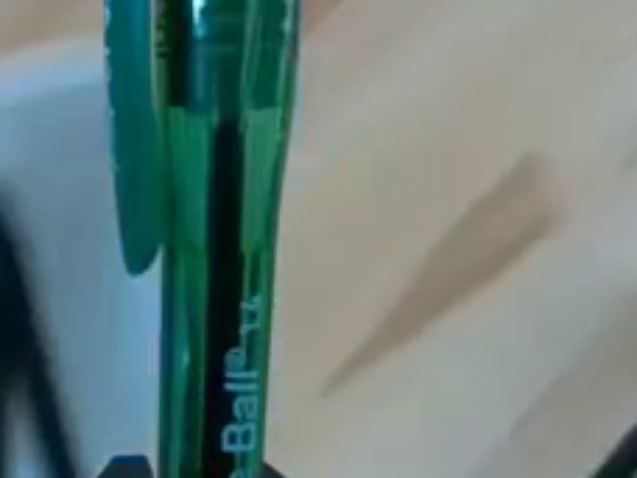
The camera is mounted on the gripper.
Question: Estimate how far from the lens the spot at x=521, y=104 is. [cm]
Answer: 32.6 centimetres

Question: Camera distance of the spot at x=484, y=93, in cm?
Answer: 31.4 centimetres

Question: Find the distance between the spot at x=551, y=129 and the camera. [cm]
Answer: 33.9 centimetres

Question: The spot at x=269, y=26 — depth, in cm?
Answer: 6.6 centimetres

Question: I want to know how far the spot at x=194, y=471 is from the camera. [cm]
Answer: 6.9 centimetres

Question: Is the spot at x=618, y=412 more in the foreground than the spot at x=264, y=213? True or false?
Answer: false

